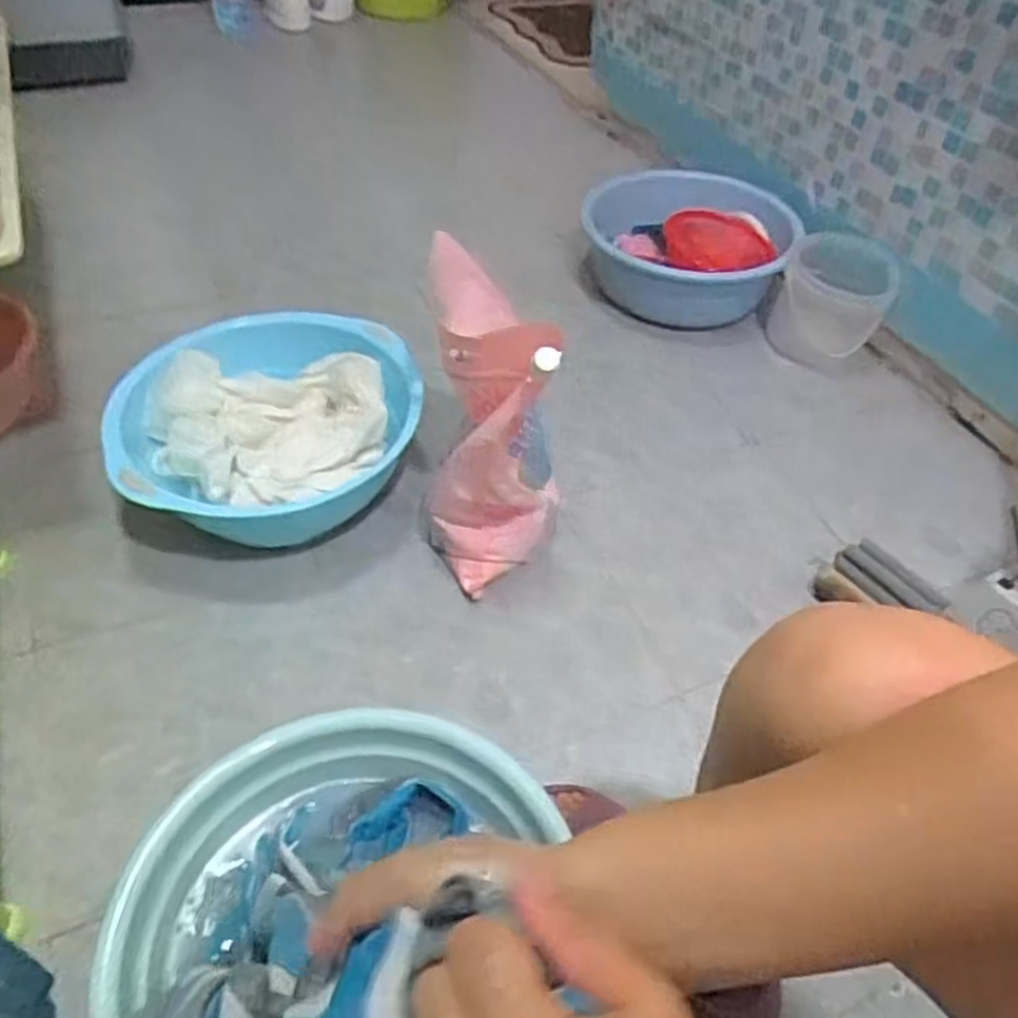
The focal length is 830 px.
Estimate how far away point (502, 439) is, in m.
0.83
